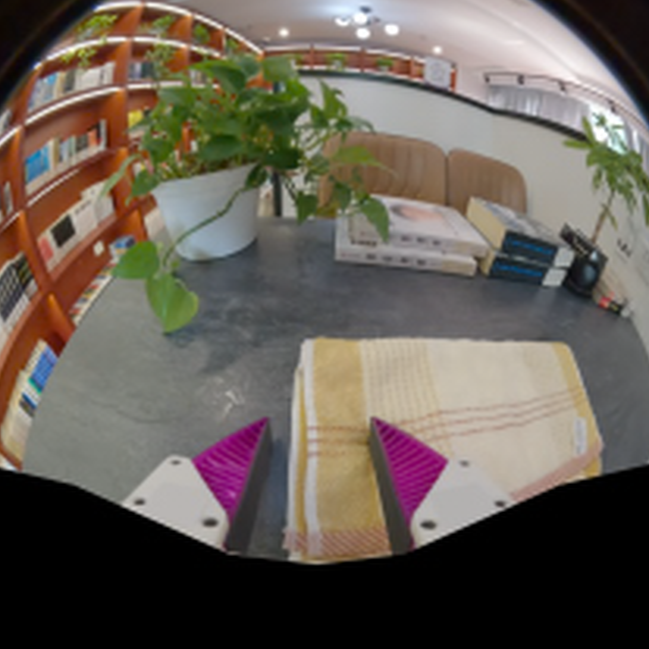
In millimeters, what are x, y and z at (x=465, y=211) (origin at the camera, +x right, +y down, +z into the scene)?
(520, -408, 847)

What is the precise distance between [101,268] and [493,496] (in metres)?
1.910

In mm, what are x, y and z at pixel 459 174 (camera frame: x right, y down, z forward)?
(481, -525, 774)

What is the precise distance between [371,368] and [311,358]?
0.158 feet

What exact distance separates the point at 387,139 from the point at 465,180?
0.330m

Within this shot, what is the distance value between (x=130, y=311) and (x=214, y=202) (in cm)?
17.6

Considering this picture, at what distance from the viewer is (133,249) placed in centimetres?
22.3

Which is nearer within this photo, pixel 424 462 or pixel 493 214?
pixel 424 462

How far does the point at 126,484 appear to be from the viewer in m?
0.142

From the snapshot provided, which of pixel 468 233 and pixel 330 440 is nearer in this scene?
pixel 330 440

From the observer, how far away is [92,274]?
1173mm

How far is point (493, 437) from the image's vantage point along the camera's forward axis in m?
0.172

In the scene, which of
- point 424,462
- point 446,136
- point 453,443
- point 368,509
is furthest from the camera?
point 446,136

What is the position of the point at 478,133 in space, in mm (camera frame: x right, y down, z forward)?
(840, -1015, 1012)

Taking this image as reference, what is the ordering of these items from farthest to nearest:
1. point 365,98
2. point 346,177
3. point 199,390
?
point 365,98, point 346,177, point 199,390

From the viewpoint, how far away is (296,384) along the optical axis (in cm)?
21.1

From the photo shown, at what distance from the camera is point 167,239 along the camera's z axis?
416 mm

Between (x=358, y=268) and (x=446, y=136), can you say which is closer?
(x=358, y=268)

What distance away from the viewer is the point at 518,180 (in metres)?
0.773

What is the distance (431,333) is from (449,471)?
0.667ft

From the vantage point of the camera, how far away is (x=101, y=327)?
25.9cm

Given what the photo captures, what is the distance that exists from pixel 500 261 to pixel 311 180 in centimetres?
31.0

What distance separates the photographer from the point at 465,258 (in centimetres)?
35.6
